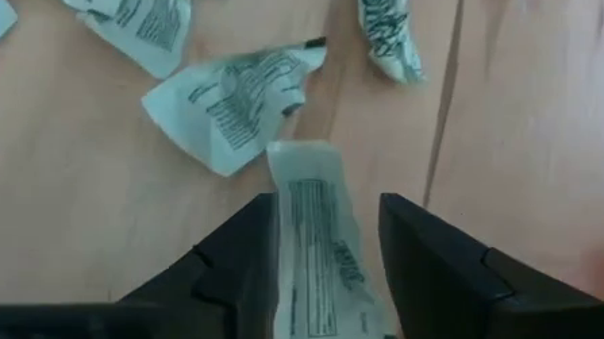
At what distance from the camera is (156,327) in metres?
0.036

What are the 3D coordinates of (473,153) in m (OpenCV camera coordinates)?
(0.055, -0.005, 0.141)

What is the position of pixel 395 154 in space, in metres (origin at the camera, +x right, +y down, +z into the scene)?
(0.029, -0.005, 0.137)

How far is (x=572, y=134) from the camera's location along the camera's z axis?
0.489 feet

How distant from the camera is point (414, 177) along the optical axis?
0.136 meters

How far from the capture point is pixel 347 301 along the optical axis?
0.123 m

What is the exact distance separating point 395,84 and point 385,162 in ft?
0.087

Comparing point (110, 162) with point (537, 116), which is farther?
point (537, 116)

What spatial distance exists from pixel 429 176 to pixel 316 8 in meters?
0.065

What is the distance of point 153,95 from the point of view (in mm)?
118

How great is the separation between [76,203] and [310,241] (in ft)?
0.210

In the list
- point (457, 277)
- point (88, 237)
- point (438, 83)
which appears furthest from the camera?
point (438, 83)

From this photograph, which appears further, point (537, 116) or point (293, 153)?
point (537, 116)

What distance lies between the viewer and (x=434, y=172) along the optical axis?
5.42 inches

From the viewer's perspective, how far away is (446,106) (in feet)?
0.469

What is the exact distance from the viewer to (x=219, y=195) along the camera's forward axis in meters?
0.125

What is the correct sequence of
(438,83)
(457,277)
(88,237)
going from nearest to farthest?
(457,277), (88,237), (438,83)

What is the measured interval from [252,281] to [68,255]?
6.9cm

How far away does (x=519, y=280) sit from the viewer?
68 mm

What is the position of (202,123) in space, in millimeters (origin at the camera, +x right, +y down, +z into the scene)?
(-27, -13, 120)

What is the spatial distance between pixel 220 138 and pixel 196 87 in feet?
0.056

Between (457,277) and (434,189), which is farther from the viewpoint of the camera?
(434,189)

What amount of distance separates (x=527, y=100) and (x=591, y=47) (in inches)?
1.45
